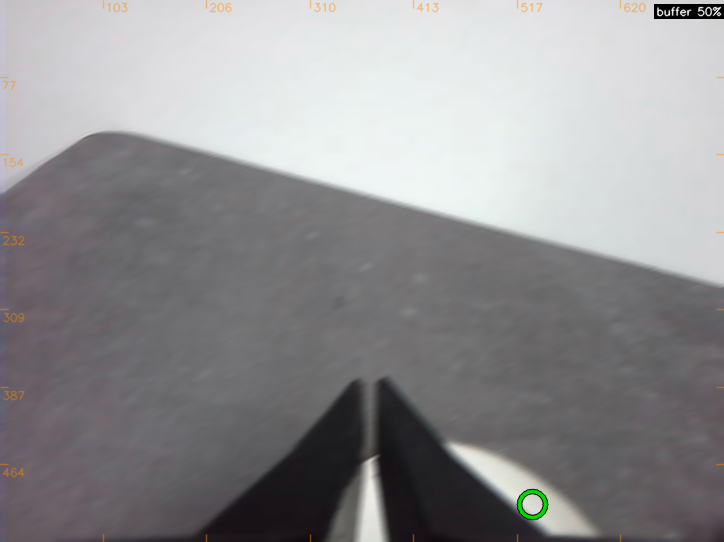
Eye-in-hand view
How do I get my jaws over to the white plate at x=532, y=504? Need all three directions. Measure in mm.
right by 108 millimetres; down by 197 millimetres; forward by 164 millimetres
